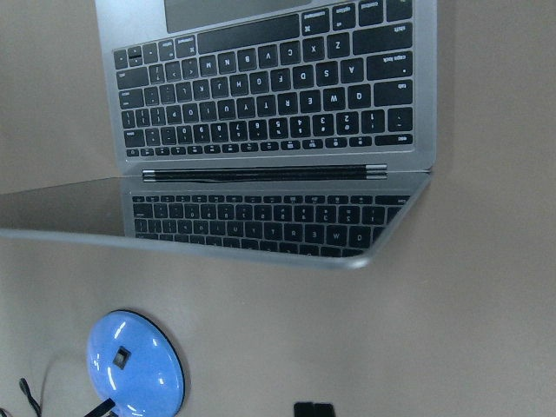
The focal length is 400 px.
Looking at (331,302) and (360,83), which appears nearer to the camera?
(360,83)

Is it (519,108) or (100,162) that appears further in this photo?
(100,162)

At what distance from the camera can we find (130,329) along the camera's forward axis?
445mm

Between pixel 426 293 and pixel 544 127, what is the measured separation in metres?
0.140

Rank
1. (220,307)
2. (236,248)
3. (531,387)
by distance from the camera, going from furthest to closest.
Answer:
(220,307), (531,387), (236,248)

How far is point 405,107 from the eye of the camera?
0.281 meters

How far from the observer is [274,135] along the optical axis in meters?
0.327

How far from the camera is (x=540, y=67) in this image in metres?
0.249

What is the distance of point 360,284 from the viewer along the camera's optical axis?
0.330m

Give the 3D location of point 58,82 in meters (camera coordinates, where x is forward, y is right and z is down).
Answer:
(0.435, -0.239, -0.136)

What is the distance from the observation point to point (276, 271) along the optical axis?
0.362 meters

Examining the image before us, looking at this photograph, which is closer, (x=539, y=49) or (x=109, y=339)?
(x=539, y=49)

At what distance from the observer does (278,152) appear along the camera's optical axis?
330 millimetres

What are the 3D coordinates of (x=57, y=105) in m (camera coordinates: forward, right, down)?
(0.442, -0.244, -0.112)

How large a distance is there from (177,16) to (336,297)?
276 mm

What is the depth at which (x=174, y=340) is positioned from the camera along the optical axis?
43.7 centimetres

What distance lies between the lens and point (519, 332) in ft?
0.935

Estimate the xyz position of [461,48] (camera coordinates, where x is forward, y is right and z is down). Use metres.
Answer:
(0.266, 0.121, -0.105)

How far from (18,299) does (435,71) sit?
1.918ft

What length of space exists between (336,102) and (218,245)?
0.206 metres

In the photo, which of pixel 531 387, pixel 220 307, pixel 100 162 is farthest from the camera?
pixel 100 162

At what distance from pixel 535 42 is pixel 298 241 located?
224 mm

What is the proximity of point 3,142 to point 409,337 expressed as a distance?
0.516 meters
